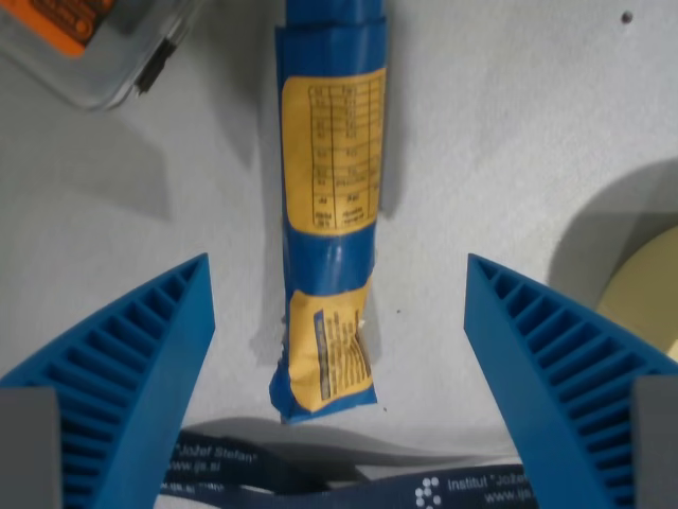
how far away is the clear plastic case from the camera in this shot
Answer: ~0.191 meters
